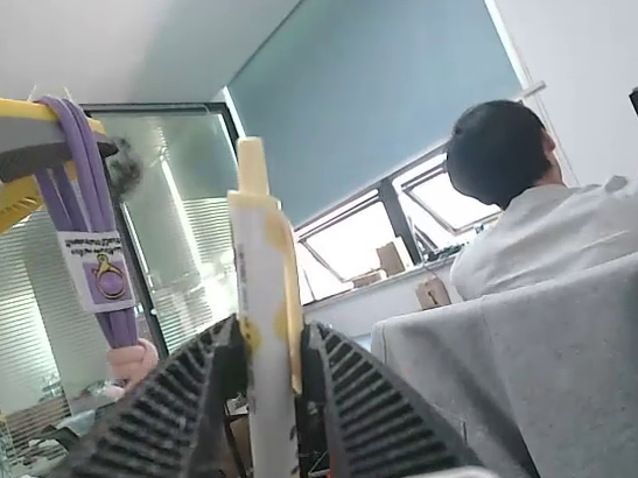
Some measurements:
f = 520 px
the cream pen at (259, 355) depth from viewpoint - 12.8cm
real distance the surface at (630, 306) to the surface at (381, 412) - 56.3cm
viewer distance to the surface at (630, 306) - 55.9cm
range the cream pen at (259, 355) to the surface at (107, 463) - 4.8cm
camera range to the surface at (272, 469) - 13.1cm
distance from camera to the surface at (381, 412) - 9.8cm
